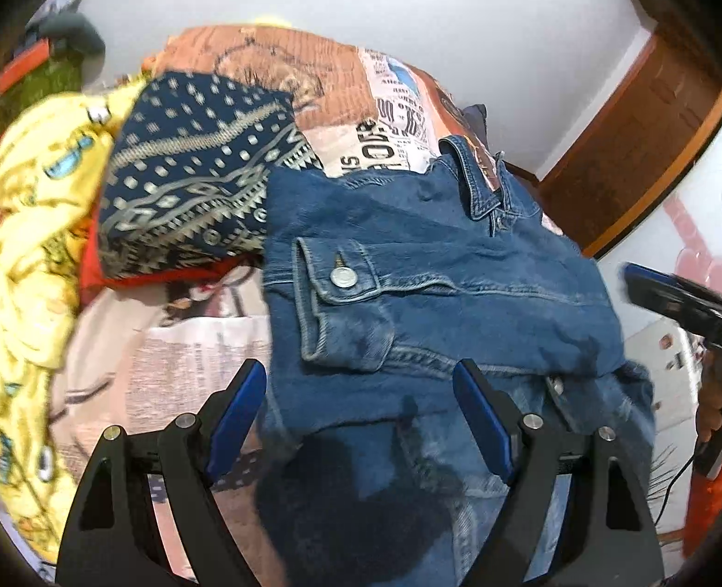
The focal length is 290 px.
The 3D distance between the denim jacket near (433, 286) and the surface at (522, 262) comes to 6.0 in.
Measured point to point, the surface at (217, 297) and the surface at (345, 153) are 9.2 in apart.
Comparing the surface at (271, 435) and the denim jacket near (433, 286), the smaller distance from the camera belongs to the surface at (271, 435).
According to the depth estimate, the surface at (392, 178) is 10.8 in from the camera.
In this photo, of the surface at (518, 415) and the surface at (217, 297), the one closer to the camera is the surface at (518, 415).
